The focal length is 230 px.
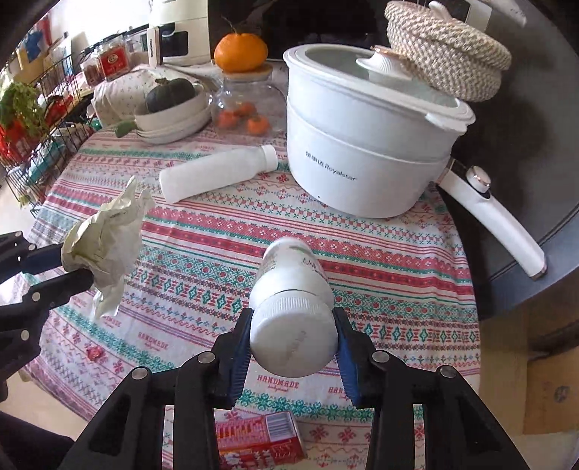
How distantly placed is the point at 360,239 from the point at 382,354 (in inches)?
8.57

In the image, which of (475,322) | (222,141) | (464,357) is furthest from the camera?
(222,141)

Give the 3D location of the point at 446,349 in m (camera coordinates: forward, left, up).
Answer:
(0.203, -0.187, -0.131)

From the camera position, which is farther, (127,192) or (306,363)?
(127,192)

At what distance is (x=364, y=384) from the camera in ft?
0.21

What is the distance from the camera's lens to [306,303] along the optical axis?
91mm

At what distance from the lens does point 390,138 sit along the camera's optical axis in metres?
0.18

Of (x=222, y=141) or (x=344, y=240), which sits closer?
(x=344, y=240)

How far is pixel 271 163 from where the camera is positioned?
0.31 metres

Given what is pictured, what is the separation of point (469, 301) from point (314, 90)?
320mm

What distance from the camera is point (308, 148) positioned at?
24.6 centimetres

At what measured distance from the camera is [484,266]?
318mm

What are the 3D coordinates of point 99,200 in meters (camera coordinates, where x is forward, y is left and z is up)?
(0.299, 0.327, 0.069)

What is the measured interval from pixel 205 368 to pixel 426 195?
14.93 inches

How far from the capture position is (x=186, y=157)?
0.35 meters

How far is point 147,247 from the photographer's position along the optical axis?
0.26 meters

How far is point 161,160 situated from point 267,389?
384 mm
